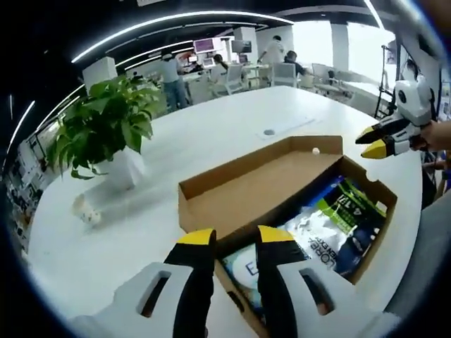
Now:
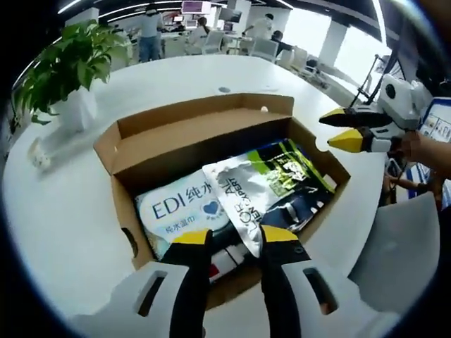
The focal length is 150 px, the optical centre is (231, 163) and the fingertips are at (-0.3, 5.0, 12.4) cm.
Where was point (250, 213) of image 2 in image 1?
[328, 254]
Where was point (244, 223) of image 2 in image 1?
[325, 263]
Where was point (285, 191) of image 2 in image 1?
[350, 228]
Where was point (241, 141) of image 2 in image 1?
[309, 191]
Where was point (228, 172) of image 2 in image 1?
[305, 224]
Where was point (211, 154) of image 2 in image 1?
[286, 209]
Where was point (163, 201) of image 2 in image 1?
[255, 260]
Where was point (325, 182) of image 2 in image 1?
[378, 208]
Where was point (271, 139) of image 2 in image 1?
[329, 180]
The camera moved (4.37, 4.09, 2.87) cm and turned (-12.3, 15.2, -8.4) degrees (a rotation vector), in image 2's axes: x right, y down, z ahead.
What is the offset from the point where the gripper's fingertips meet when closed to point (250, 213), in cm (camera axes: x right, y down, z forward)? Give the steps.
Match in image 1: (328, 254)
Lens distortion: too large to triangulate
Depth: about 14.7 cm
Right of the camera: about 1.9 cm
Down from the camera: about 5.2 cm
Offset = (right, down, depth) - fingertips = (1.9, 5.2, 14.7) - (-0.3, 5.0, 12.4) = (2.2, 0.2, 2.3) cm
Between the fingers? no
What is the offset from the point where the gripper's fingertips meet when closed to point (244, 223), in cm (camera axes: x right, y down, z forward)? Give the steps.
Match in image 1: (325, 263)
Lens distortion: too large to triangulate
Depth: about 14.0 cm
Right of the camera: about 1.3 cm
Down from the camera: about 6.0 cm
Offset = (right, down, depth) - fingertips = (1.3, 6.0, 14.0) - (-0.3, 5.0, 12.4) = (1.6, 1.0, 1.6) cm
Between the fingers? no
